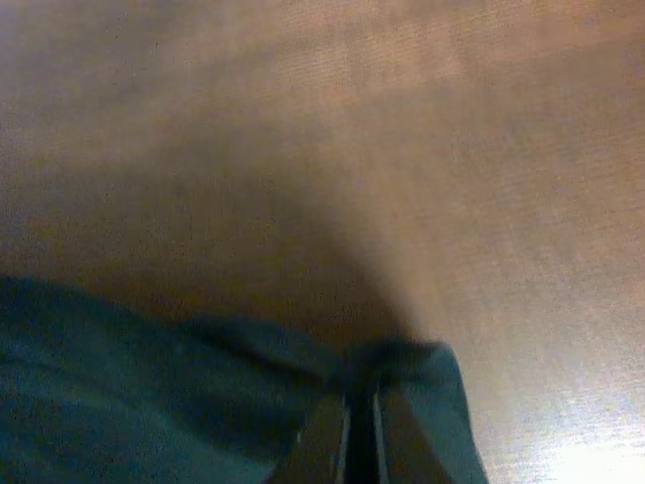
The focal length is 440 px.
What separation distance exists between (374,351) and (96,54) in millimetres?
249

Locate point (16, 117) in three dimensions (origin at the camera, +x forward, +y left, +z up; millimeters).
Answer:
(291, 192, 79)

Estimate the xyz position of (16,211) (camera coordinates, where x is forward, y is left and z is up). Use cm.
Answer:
(28.4, 18.7, 1.9)

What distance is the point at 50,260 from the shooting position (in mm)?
275

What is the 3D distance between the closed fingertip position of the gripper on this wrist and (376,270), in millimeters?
141

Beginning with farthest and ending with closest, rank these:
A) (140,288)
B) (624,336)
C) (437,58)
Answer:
(140,288) → (437,58) → (624,336)

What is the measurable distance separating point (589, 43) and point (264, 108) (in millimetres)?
183

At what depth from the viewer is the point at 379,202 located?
0.774 ft

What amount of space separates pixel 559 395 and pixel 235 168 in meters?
0.21

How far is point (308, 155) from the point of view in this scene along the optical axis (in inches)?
9.75

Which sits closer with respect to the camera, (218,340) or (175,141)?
(218,340)

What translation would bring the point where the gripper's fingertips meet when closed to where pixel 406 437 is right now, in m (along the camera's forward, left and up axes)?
(-0.030, -0.005, 0.005)

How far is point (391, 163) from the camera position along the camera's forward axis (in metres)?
0.24

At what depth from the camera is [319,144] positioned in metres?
0.25

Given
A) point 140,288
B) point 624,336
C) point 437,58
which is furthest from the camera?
point 140,288

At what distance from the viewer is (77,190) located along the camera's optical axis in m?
0.28

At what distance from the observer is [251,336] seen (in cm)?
23.7

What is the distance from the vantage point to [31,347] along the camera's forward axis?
260 mm

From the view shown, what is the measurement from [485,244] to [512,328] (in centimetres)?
4.5

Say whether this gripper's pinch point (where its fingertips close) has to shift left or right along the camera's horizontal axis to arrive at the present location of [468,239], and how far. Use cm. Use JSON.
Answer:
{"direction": "right", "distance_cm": 6.9}

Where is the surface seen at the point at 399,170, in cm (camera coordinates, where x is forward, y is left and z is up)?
(23.5, -4.3, 3.9)

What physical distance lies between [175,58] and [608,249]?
268 mm

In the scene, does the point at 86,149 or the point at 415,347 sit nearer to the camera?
the point at 415,347

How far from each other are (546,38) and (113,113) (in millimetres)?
256

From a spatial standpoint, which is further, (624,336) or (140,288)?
(140,288)

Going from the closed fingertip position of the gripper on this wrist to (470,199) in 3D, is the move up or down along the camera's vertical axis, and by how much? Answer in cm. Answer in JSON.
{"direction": "up", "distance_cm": 5.7}

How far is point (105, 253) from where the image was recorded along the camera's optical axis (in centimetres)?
26.8
